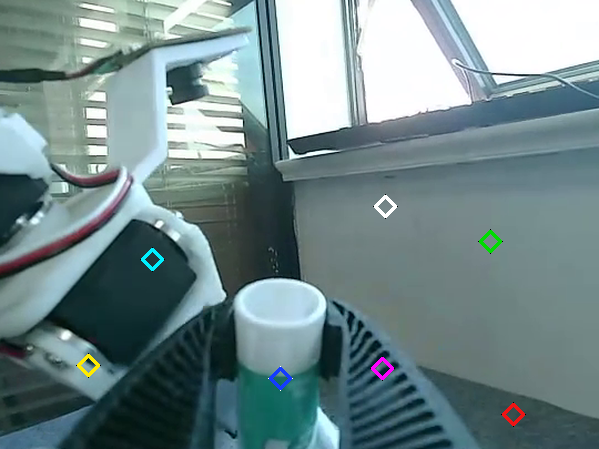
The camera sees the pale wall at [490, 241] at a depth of 518 mm.
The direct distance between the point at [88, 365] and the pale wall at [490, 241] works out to 462 mm.
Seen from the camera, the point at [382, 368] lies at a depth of 99 mm.
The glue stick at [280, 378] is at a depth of 113 mm.
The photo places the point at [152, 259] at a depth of 147 mm.
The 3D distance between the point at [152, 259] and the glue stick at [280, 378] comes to 57 mm.
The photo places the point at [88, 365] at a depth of 133 mm.
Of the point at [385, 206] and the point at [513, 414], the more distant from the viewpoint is the point at [385, 206].
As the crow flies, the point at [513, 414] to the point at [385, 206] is 272 mm.
